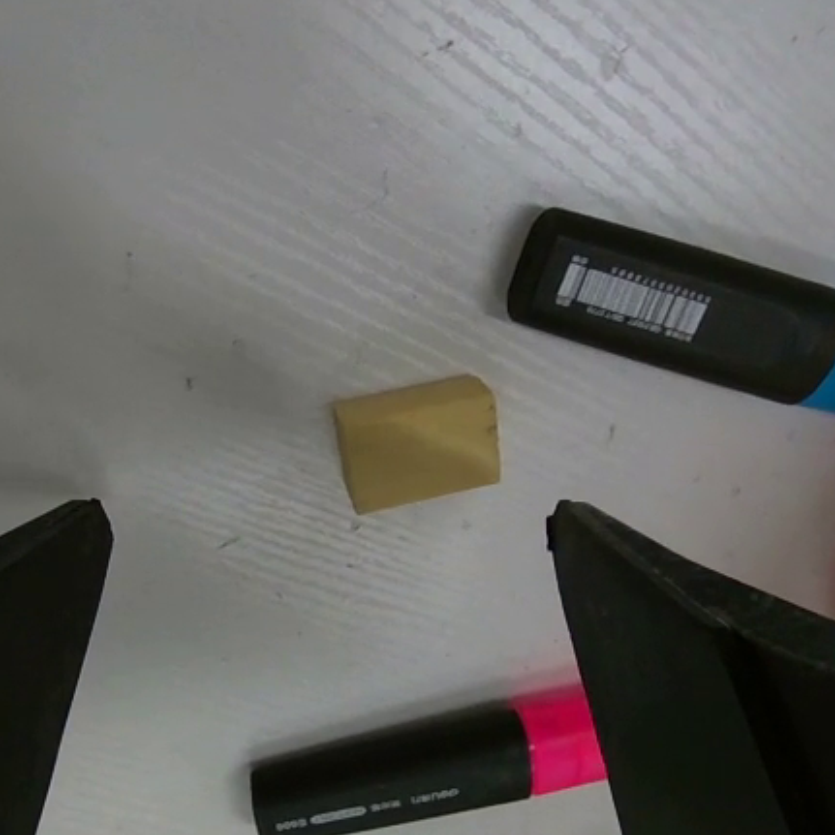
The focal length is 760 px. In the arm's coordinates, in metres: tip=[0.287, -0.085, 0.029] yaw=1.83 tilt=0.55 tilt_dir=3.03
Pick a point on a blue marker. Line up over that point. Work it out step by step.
Blue marker: pixel (702, 310)
Where the gripper would land: (312, 475)
Error right in the image: about 0.080 m
Error up in the image: about 0.036 m
Image right, in the arm's axes = (cos(yaw), sin(yaw)) = (cos(1.83), sin(1.83)) = (-0.256, 0.967)
Image up, in the arm's axes = (-sin(yaw), cos(yaw)) = (-0.967, -0.256)
Move = error right * image right + error up * image up = 0.080 * (-0.256, 0.967) + 0.036 * (-0.967, -0.256) = (-0.055, 0.068) m
Goal = tip + move = (0.287, -0.085) + (-0.055, 0.068) = (0.232, -0.017) m
Distance to move = sqrt((-0.055)^2 + 0.068^2) = 0.087 m
Already lined up (within 0.02 m)? 0.087 >= 0.02, so no
